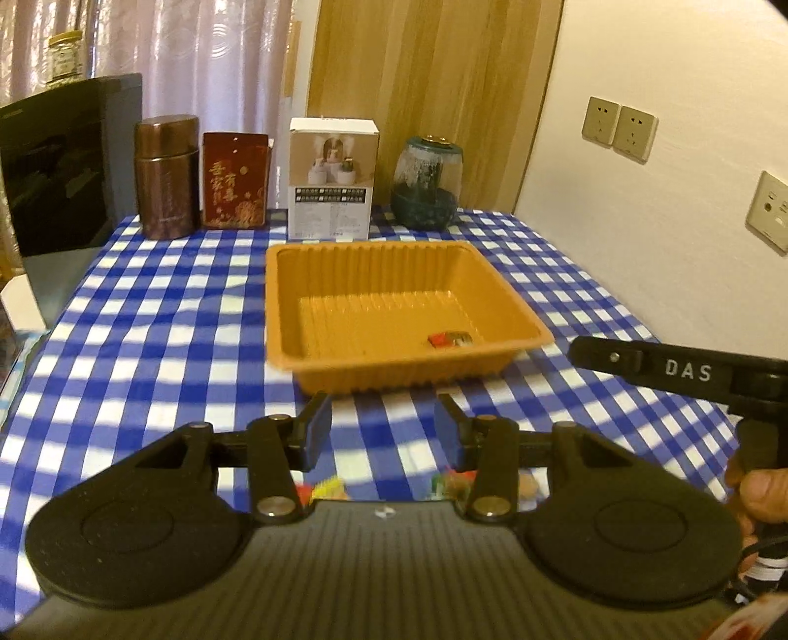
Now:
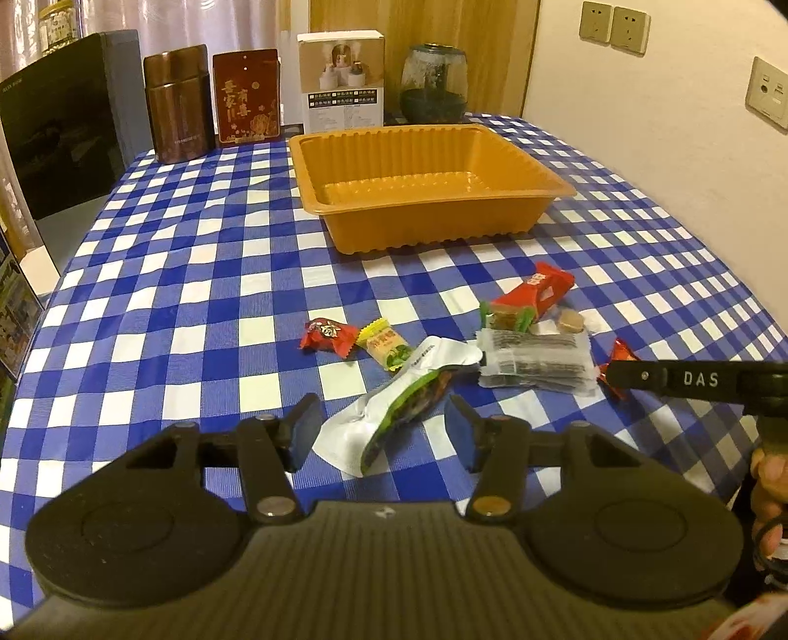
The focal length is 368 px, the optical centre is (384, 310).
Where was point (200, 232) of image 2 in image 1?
[170, 341]
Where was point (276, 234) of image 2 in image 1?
[244, 357]
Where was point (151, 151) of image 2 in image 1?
[137, 218]
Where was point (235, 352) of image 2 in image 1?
hidden
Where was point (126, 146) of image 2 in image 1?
[116, 202]
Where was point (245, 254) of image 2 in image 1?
[212, 378]
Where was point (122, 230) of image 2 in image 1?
[97, 318]
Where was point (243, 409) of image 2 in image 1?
hidden
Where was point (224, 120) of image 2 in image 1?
[210, 202]
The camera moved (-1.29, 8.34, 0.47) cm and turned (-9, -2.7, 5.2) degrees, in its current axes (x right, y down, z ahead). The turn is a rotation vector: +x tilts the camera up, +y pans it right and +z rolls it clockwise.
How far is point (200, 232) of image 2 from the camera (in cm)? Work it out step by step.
Match in image 1: (170, 341)
Lens distortion: too large to triangulate
Depth ~ 36.2 cm
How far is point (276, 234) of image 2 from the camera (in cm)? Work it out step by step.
Match in image 1: (244, 357)
Lens distortion: too large to triangulate
Depth ~ 36.4 cm
